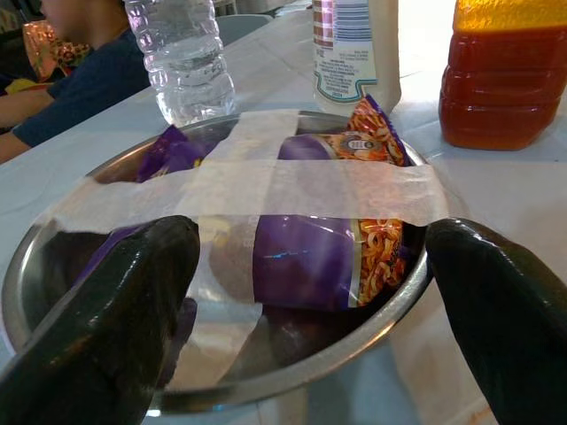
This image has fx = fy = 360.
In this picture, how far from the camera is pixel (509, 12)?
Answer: 16.6 centimeters
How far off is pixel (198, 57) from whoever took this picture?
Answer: 25.0 centimeters
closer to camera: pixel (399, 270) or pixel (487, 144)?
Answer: pixel (399, 270)
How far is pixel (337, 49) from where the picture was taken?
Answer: 21.4 centimeters
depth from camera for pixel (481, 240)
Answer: 7.6 centimeters
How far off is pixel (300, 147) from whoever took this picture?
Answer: 15.0 centimeters
